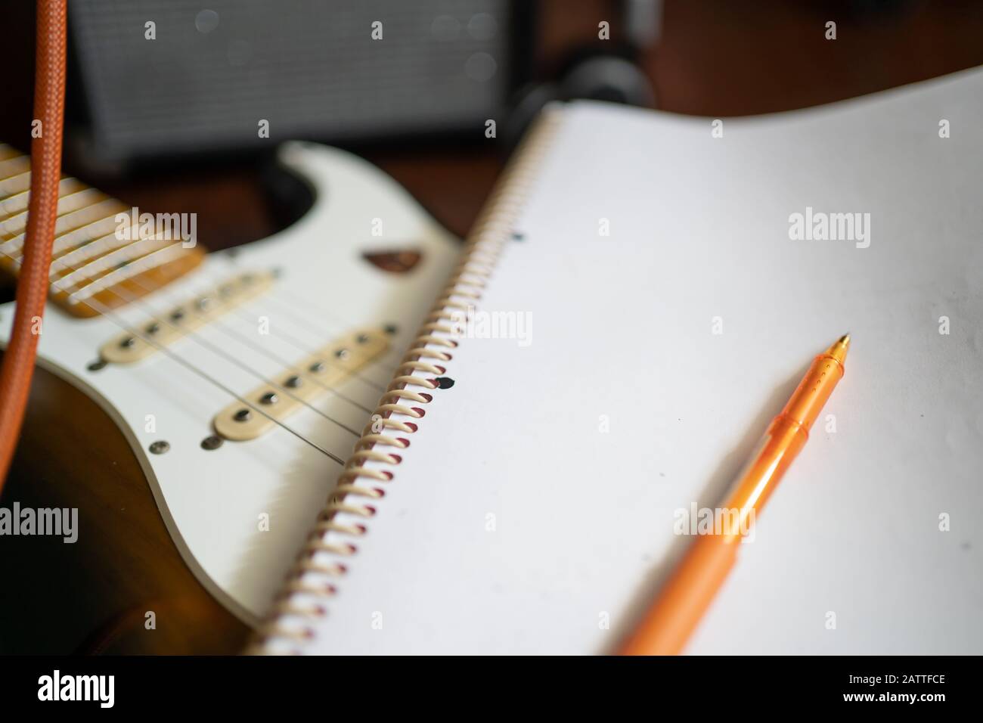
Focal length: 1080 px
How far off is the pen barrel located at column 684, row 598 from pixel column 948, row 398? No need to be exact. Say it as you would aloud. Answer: ten centimetres
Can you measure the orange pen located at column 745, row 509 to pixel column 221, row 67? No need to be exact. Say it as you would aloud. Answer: thirty-nine centimetres
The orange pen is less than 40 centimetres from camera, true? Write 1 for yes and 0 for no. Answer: 1
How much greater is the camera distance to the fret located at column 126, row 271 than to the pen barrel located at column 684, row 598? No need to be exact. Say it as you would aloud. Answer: fifteen centimetres
